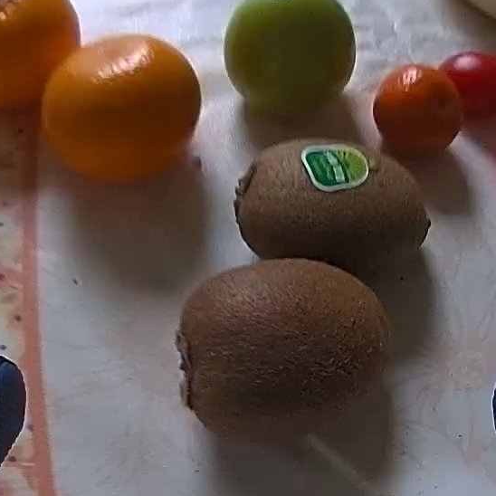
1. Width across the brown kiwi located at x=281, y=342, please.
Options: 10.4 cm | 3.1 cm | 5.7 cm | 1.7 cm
5.7 cm
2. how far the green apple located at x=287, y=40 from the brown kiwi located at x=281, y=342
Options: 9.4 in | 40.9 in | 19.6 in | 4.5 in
4.5 in
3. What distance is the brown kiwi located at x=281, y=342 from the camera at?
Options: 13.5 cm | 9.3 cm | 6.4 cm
13.5 cm
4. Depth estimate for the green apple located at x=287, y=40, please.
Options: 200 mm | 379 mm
200 mm
